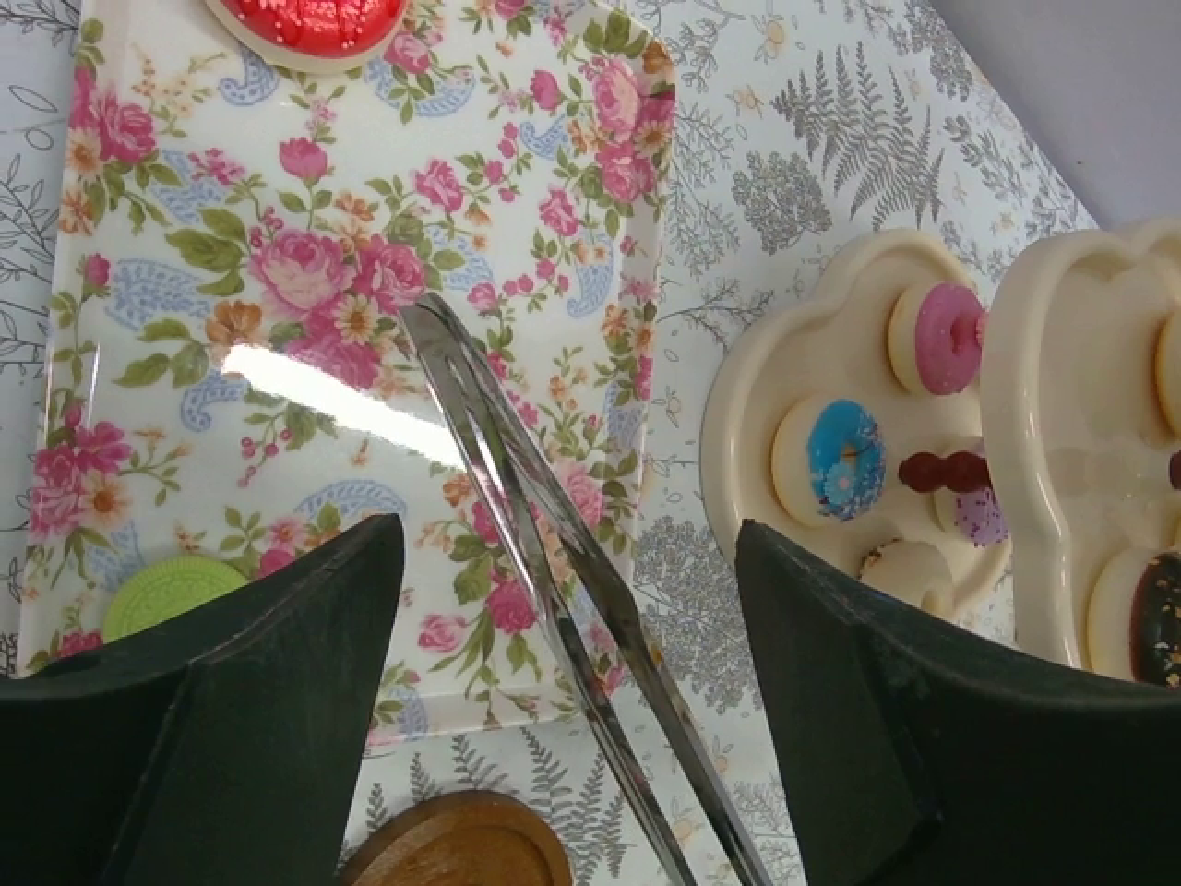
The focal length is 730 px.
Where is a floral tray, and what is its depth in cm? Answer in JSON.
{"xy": [255, 211], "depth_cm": 23.9}
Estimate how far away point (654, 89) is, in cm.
31.9
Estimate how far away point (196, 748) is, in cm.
7.0
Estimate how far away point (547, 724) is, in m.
0.314
